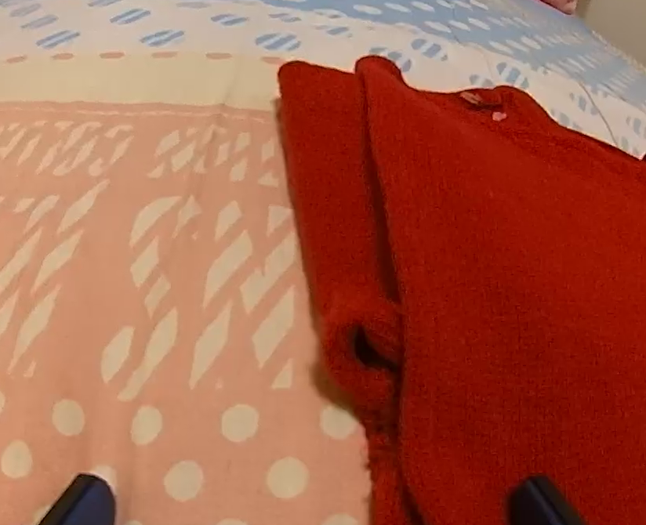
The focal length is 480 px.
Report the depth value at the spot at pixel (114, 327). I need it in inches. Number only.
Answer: 4.9
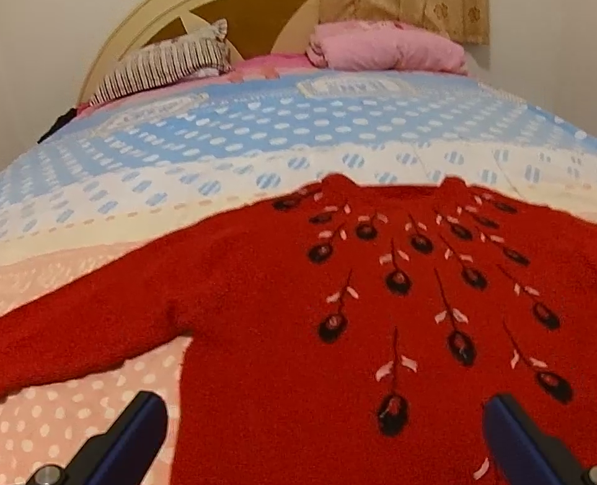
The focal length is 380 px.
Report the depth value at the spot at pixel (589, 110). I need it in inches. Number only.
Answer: 56.4
